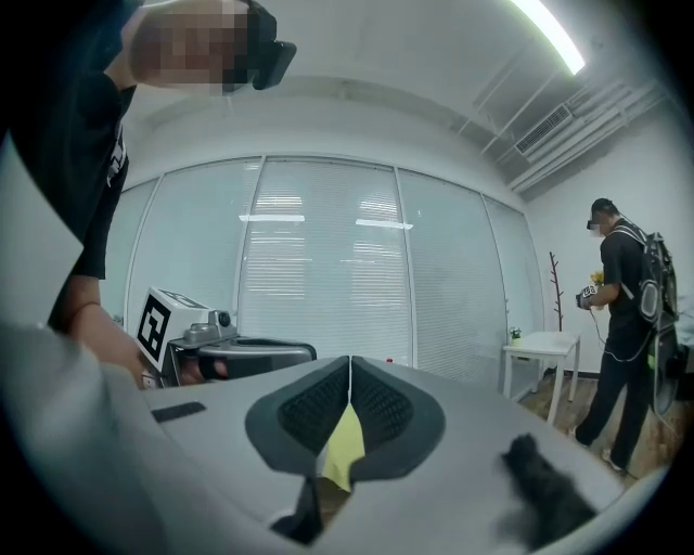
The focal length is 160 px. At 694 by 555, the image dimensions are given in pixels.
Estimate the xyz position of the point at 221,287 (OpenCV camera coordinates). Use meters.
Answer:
(-0.818, 0.080, 0.878)

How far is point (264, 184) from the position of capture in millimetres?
1069

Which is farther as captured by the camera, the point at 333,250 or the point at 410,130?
the point at 410,130

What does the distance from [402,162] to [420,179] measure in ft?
0.781

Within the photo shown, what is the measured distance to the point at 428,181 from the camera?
1369mm

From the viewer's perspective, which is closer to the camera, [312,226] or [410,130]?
[312,226]

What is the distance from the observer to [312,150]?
1.203 metres

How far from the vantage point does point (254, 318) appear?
0.888 meters

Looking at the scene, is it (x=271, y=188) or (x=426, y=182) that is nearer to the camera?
(x=271, y=188)

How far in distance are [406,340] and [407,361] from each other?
147 mm

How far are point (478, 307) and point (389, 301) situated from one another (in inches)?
34.37

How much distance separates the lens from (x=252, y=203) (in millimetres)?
1020

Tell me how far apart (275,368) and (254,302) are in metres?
0.956

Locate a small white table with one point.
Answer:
(548,348)

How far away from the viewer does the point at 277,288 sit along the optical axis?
3.119 ft

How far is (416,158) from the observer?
1394 millimetres

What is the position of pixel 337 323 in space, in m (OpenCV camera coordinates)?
(-0.079, 0.297, 0.978)

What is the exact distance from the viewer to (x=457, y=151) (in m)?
1.597
